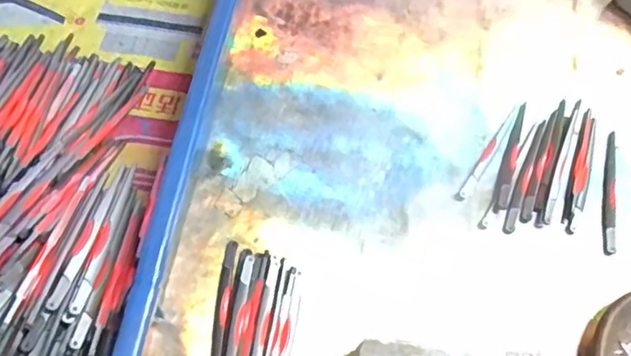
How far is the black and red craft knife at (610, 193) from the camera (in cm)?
41.7
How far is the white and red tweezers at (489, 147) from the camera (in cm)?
42.9
